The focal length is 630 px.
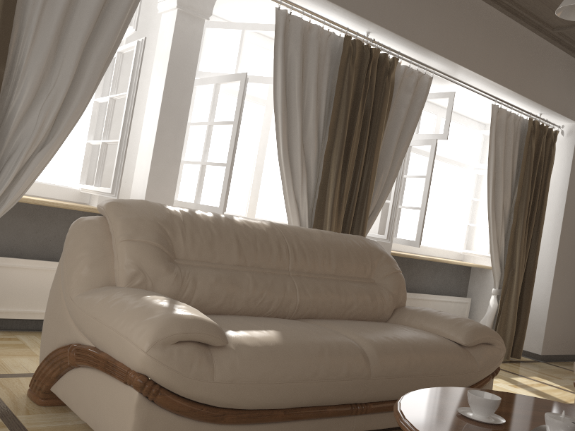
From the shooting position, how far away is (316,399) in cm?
242

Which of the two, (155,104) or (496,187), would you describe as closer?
(155,104)

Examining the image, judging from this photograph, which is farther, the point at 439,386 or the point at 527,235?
the point at 527,235

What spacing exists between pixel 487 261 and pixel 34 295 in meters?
4.57

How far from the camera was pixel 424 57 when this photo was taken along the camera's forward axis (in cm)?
470

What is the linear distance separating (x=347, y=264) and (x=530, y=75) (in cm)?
306

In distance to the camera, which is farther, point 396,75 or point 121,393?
point 396,75

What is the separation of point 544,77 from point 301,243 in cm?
347

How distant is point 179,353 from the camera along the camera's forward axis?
202cm

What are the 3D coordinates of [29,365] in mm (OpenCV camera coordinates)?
(-1269, 740, 3077)

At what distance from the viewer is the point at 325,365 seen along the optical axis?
2443 mm

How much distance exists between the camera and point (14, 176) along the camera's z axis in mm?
2991

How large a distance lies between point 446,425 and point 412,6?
10.7ft

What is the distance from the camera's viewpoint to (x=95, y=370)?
224cm

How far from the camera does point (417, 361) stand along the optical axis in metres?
2.81

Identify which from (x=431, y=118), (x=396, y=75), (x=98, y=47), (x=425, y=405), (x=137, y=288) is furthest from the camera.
(x=431, y=118)

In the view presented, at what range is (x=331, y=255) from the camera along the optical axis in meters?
3.30

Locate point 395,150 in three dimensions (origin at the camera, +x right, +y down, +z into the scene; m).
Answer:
(0.79, -0.48, 4.61)

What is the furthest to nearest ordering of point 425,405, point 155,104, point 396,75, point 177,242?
point 396,75 → point 155,104 → point 177,242 → point 425,405

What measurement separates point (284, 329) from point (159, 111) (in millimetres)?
1849

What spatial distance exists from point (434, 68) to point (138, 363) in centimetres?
355

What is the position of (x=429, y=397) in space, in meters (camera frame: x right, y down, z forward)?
(0.49, 0.63, 2.17)

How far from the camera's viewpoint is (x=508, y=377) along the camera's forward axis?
16.1 ft
